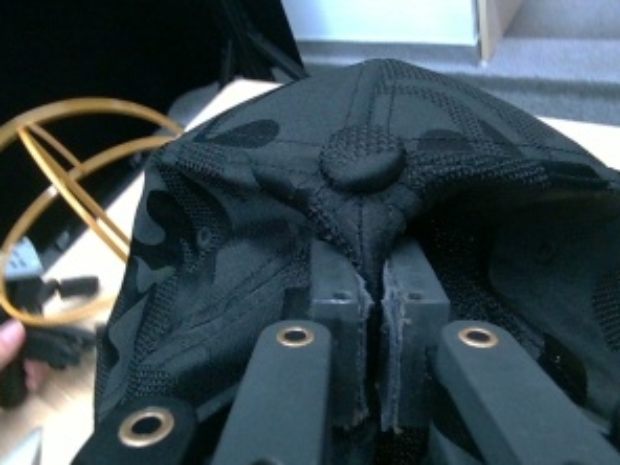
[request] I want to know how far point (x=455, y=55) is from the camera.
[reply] Roughly 1529 mm from the viewpoint.
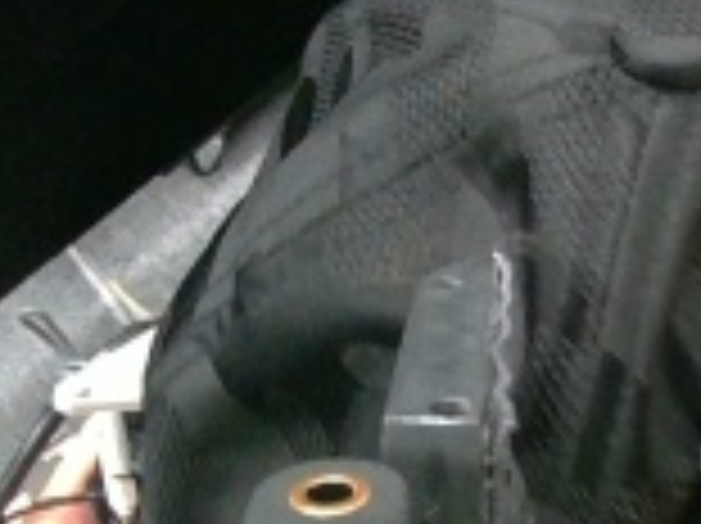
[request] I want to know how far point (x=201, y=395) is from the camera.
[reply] Roughly 146 mm from the viewpoint.
